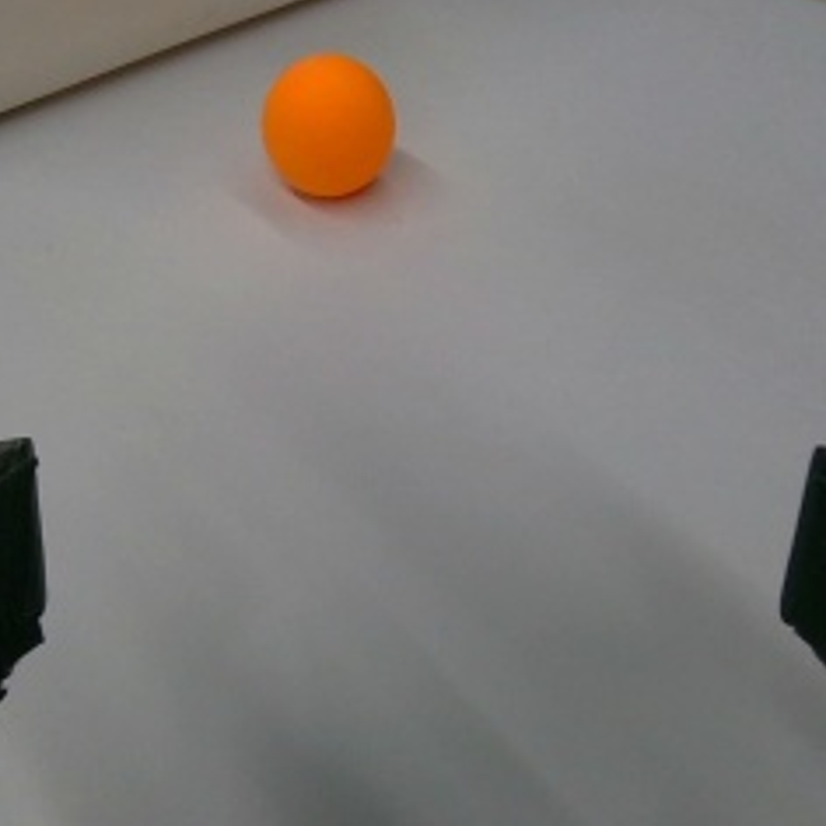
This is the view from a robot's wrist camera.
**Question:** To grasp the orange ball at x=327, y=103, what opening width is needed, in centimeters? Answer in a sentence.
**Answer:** The width across the orange ball at x=327, y=103 works out to 3.7 cm.

